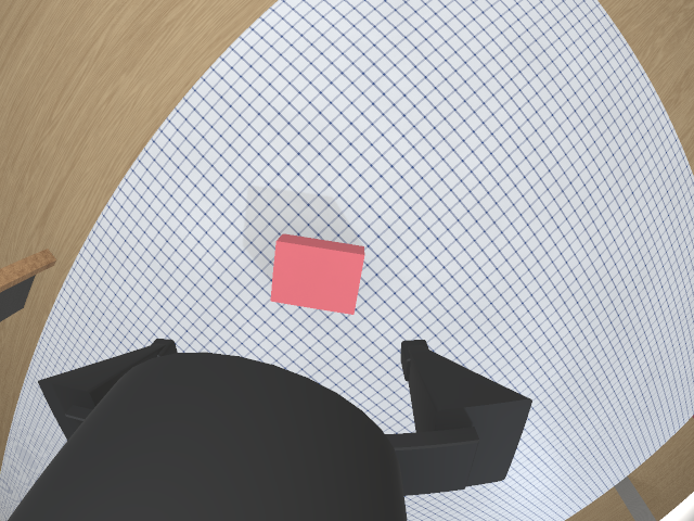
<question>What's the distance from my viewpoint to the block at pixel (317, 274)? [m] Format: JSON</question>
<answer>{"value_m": 0.228}</answer>
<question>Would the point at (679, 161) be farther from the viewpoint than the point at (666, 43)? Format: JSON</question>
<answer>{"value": false}</answer>
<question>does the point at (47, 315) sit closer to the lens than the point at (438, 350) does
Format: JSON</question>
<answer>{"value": false}</answer>
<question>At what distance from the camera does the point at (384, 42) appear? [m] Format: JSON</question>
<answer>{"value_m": 0.204}</answer>
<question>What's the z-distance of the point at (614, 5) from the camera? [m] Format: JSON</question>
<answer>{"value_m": 0.886}</answer>
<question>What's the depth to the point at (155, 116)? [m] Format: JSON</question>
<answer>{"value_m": 1.087}</answer>
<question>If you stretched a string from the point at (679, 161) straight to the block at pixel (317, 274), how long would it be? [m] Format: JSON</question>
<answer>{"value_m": 0.332}</answer>
